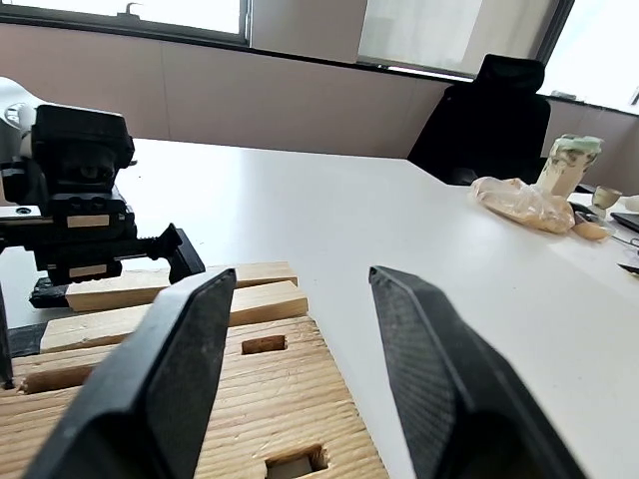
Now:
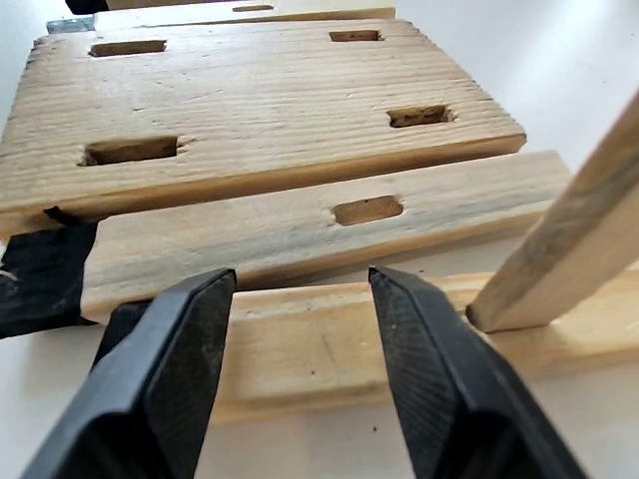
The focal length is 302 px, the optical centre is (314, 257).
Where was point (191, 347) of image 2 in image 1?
on the gripper
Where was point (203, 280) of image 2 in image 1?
on the gripper
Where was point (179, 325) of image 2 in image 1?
on the gripper
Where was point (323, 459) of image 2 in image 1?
out of view
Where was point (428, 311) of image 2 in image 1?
on the gripper
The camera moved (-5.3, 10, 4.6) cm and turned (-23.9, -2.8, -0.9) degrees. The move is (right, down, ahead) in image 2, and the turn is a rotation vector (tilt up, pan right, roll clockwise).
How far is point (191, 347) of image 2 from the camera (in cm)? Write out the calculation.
In image 1: it moves with the camera, so can't triangulate
Depth by eye ≈ 6.5 cm
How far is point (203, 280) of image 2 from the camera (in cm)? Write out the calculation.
In image 1: it moves with the camera, so can't triangulate
Depth by eye ≈ 8.2 cm
